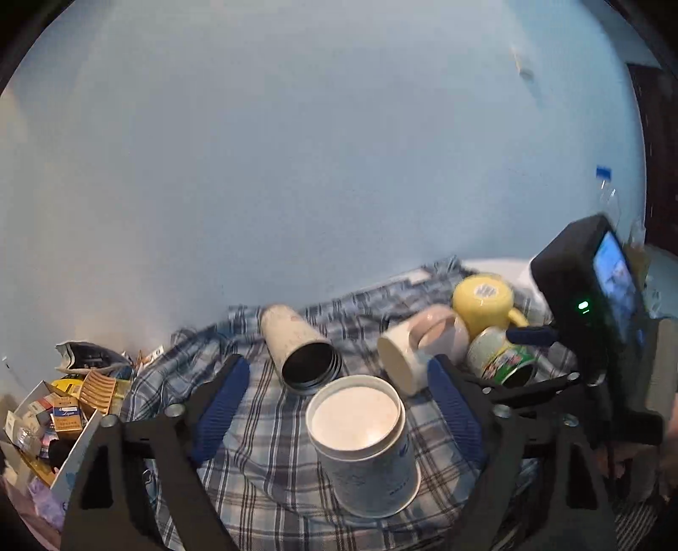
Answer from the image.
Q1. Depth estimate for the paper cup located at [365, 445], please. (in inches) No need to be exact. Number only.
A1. 5

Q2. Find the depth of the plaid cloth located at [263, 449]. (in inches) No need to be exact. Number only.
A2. 10

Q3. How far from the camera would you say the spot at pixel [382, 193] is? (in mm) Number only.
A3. 490

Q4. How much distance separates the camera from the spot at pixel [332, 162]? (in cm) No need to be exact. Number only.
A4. 44

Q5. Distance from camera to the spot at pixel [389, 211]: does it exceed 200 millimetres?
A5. Yes

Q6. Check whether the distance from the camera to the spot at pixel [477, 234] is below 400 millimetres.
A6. No

